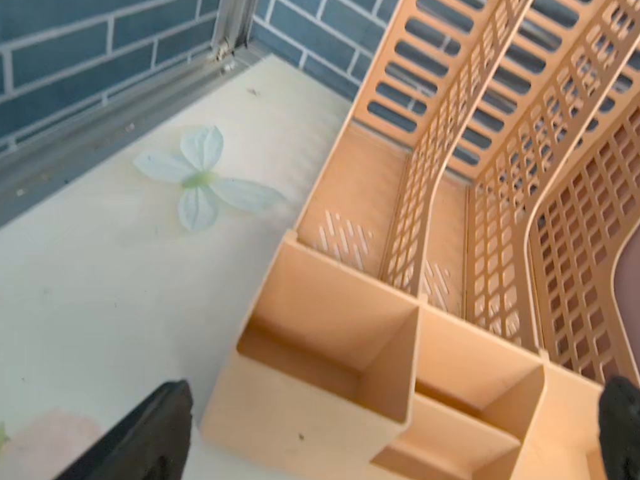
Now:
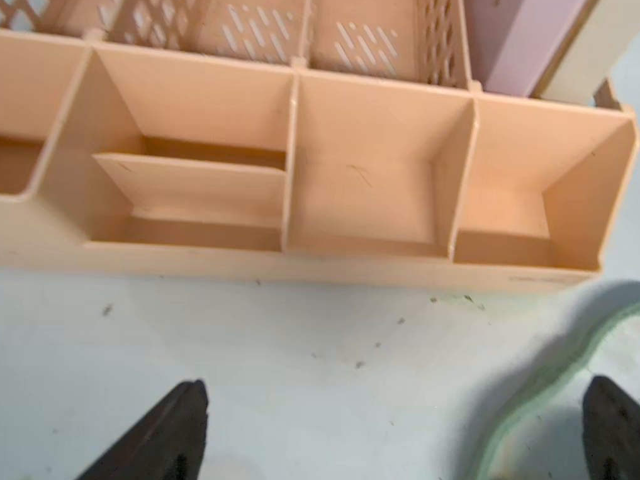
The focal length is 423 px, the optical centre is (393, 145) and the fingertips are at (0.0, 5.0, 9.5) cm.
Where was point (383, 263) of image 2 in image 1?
out of view
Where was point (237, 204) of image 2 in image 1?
[455, 454]
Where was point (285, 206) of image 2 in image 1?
[518, 475]
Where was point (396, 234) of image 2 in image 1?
out of view
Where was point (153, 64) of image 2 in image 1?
[453, 329]
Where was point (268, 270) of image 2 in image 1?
out of view
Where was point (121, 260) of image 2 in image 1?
out of view
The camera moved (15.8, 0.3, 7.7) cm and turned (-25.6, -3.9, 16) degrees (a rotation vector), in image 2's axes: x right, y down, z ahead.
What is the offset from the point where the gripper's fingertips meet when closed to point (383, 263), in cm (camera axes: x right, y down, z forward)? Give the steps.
In image 1: out of view, so can't triangulate
Estimated depth ~ 20.1 cm
Right of the camera ~ -0.5 cm
Down from the camera ~ 5.2 cm
Offset = (right, down, depth) - fingertips = (-0.5, 5.2, 20.1) - (0.0, 5.0, 9.5) = (-0.5, 0.2, 10.6) cm
Between the fingers? no
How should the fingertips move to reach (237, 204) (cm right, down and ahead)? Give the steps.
In image 1: (455, 454)
Lens distortion: small
With the camera's turn undone = (455, 454) rotated by (25.6, 3.9, -16) degrees = (518, 202)
Parallax in x = 518 - 237 = 281 px
Pixels from centre = 518 - 393 = 125 px
Depth = (focal length * move right - pixels from centre * move ahead) / parallax = (423 * 15.8 - 125 * 7.7) / 281 = (6683.4 - 962.5) / 281 = 5720.9 / 281 = 20.4 cm
Right of the camera ~ -7.5 cm
Down from the camera ~ 2.6 cm
Offset = (right, down, depth) - fingertips = (-7.5, 2.6, 20.4) - (0.0, 5.0, 9.5) = (-7.5, -2.4, 10.9) cm
Between the fingers? no
